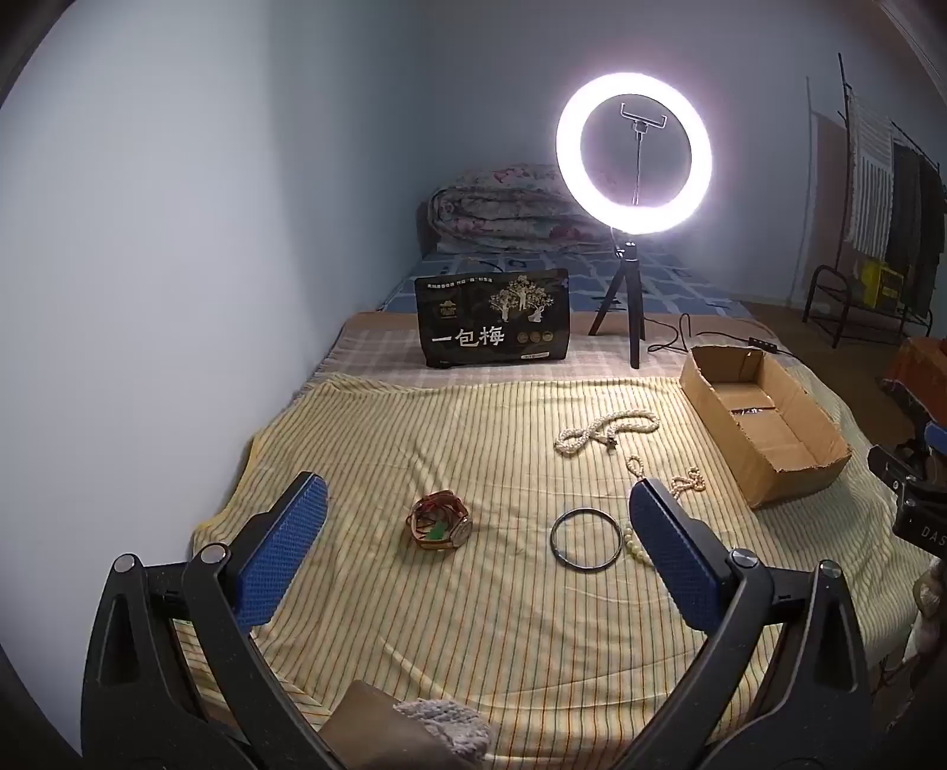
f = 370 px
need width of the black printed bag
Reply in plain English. Something like 0.142 m.
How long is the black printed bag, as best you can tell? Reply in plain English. I'd say 0.236 m.
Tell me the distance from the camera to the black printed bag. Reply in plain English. The camera is 0.557 m from the black printed bag.
